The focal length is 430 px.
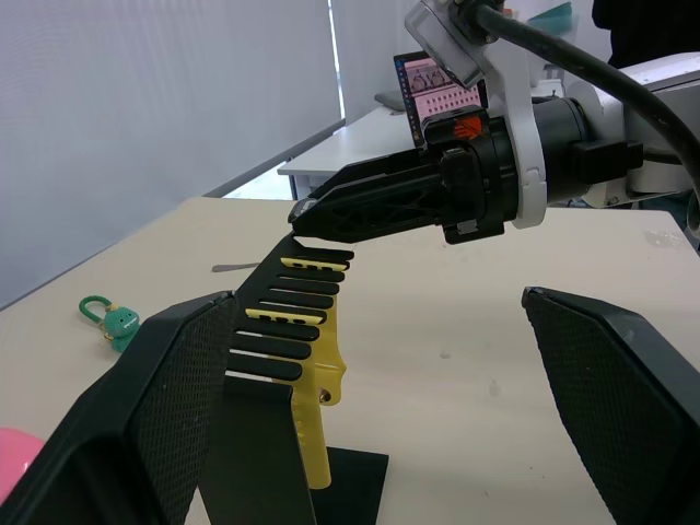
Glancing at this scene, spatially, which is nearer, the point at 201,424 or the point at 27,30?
the point at 201,424

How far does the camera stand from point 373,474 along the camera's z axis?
284 millimetres

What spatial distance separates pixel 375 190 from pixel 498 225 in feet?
0.190

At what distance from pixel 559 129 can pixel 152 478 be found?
19.1 cm

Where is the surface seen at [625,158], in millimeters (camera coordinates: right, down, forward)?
(114, -43, 173)

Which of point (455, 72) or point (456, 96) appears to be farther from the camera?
point (456, 96)

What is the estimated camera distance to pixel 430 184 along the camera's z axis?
0.178 metres

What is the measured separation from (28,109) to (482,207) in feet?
2.557

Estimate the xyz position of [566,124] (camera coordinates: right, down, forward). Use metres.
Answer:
(0.095, -0.060, 0.183)

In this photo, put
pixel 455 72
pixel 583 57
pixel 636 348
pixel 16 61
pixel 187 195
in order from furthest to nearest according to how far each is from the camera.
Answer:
pixel 187 195 → pixel 16 61 → pixel 455 72 → pixel 583 57 → pixel 636 348

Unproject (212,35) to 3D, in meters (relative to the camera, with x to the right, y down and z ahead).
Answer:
(-0.301, -0.514, 0.964)

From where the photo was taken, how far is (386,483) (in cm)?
28.2

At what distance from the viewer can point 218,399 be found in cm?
8.9

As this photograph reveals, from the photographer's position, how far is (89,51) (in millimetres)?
749

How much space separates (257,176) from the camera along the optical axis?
1.105 metres

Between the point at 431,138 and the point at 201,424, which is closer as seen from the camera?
the point at 201,424

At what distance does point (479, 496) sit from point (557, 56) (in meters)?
0.252

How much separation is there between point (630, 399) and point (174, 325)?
75 millimetres

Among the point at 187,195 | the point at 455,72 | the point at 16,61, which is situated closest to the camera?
the point at 455,72

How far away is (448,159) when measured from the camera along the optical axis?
6.71 inches

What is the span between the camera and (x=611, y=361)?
0.070m

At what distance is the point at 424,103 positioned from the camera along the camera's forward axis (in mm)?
951
